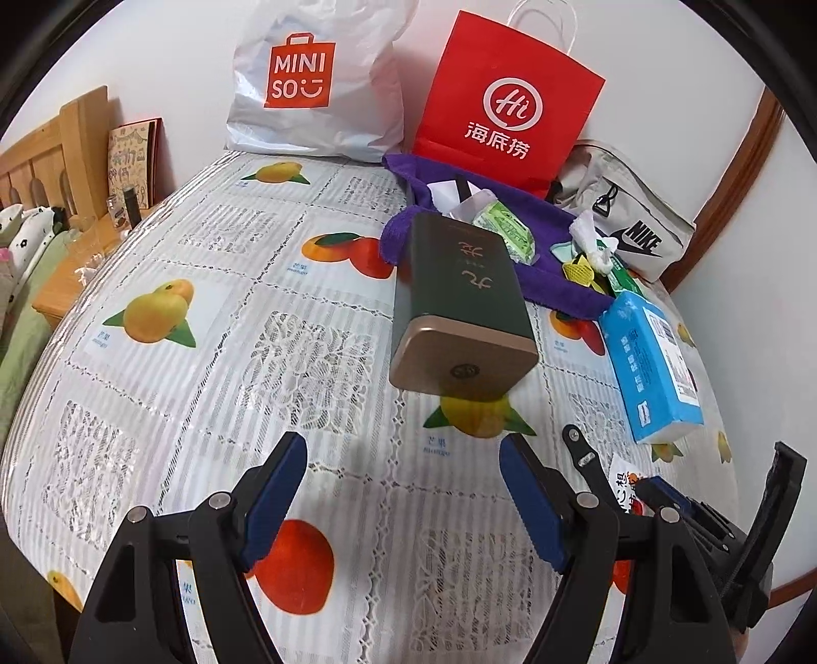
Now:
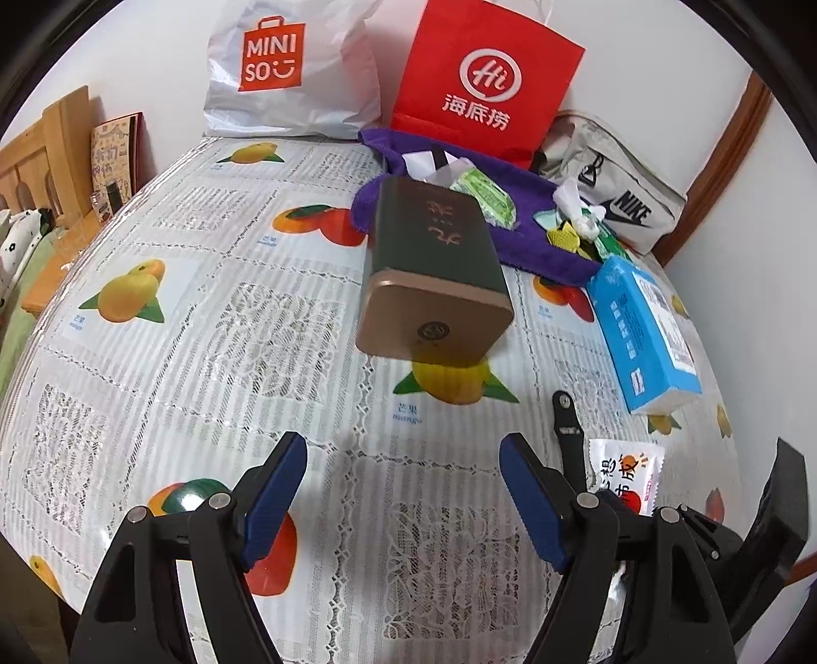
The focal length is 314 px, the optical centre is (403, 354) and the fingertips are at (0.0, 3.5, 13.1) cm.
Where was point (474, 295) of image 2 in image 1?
[504, 341]
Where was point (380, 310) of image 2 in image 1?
[416, 352]
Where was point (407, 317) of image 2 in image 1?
[441, 358]
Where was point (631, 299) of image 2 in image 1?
[641, 335]
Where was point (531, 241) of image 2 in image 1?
[550, 277]
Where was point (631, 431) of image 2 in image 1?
[636, 460]
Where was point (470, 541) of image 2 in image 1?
[489, 563]
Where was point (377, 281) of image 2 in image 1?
[417, 326]
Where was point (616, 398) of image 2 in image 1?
[623, 429]
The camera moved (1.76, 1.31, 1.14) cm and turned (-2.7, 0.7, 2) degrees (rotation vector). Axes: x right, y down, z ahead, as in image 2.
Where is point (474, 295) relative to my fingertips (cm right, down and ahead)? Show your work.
Match in image 1: (504, 341)
Lens distortion: small
Without the rotation = (504, 341) rotated by (2.7, -0.7, -2) degrees = (499, 323)
Parallax in y = 323 - 295 = 28 px
Pixels from centre = 323 - 354 = -31 px
Depth = (focal length * move down - pixels from centre * move ahead) / parallax = (314 * 1.31 - (-31) * 1.14) / 28 = (411.34 - (-35.34)) / 28 = 446.68 / 28 = 16.0 cm
Right of the camera ~ 3.7 cm
Down from the camera ~ -3.1 cm
From the fingertips = (right, down, depth) - fingertips = (3.7, -3.1, 16.0) - (0.0, 3.5, 13.1) = (3.7, -6.6, 2.9) cm
Between the fingers? no
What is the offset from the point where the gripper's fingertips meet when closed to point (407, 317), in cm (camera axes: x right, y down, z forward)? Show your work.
Match in image 1: (441, 358)
Lens distortion: small
Without the rotation = (441, 358) rotated by (2.7, -0.7, -2) degrees = (437, 342)
Parallax in x = 437 - 407 = 30 px
Pixels from centre = 437 - 403 = 34 px
Depth = (focal length * move right - pixels from centre * move ahead) / parallax = (314 * 1.76 - 34 * 1.14) / 30 = (552.64 - 38.76) / 30 = 513.88 / 30 = 17.1 cm
Right of the camera = (x - centre x) * depth / focal length = (407 - 403) * 17.1 / 314 = 0.2 cm
Down from the camera = (y - centre y) * depth / focal length = (317 - 354) * 17.1 / 314 = -2.0 cm
From the fingertips = (right, down, depth) - fingertips = (0.2, -2.0, 17.1) - (0.0, 3.5, 13.1) = (0.2, -5.5, 4.0) cm
Between the fingers? no
